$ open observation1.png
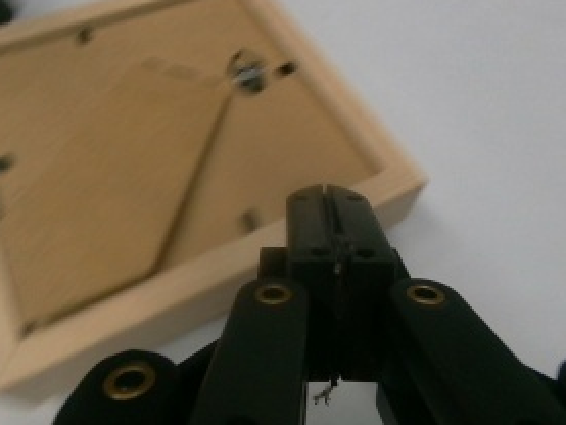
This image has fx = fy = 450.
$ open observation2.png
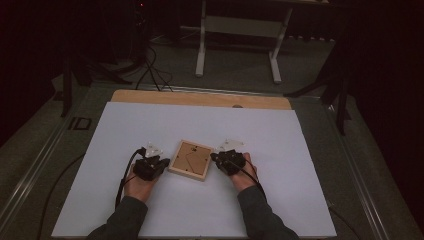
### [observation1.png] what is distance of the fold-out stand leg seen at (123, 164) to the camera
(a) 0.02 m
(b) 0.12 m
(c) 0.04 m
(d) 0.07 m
b

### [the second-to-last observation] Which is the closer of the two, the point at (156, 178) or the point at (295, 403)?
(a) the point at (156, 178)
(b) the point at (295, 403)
b

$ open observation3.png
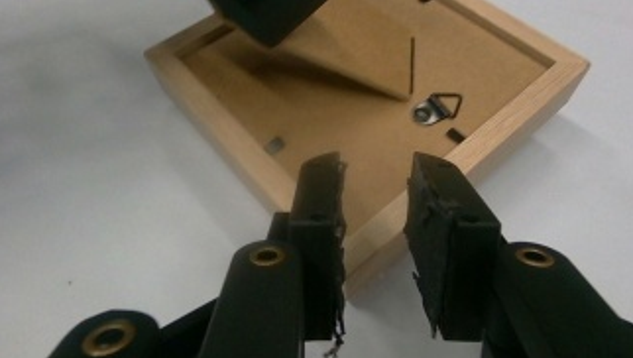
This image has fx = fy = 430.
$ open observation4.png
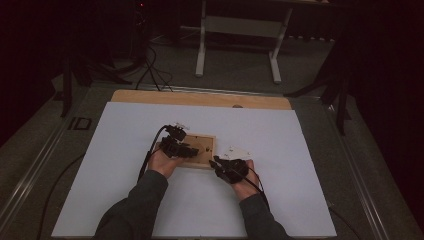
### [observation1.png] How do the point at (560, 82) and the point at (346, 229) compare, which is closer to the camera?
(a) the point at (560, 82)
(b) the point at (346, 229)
b

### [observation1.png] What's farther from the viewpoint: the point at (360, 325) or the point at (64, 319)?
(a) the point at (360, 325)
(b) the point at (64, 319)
b

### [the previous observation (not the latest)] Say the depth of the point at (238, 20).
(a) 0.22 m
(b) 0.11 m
b

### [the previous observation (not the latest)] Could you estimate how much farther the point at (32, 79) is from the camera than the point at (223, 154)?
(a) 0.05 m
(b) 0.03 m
a

